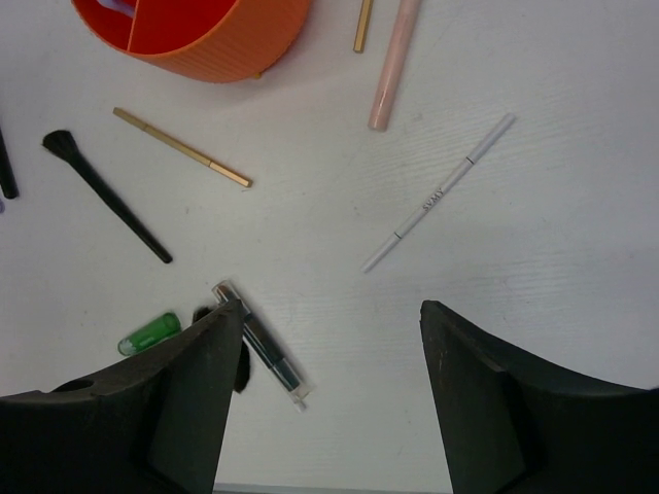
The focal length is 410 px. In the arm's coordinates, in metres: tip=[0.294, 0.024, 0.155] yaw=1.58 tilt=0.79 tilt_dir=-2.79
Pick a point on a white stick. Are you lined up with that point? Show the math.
White stick: pixel (438, 195)
Where the gripper would land if lowered vertically: (402, 258)
Offset right in the image: about 0.026 m
Offset up in the image: about 0.047 m
Image right, in the arm's axes = (cos(yaw), sin(yaw)) = (cos(1.58), sin(1.58)) = (-0.009, 1.000)
Image up, in the arm's axes = (-sin(yaw), cos(yaw)) = (-1.000, -0.009)
Move = offset right * image right + offset up * image up = 0.026 * (-0.009, 1.000) + 0.047 * (-1.000, -0.009) = (-0.047, 0.026) m
New position = tip + move = (0.294, 0.024) + (-0.047, 0.026) = (0.247, 0.050) m
Length of the move = sqrt((-0.047)^2 + 0.026^2) = 0.054 m
Lined up (within 0.02 m)? 0.054 >= 0.02, so no
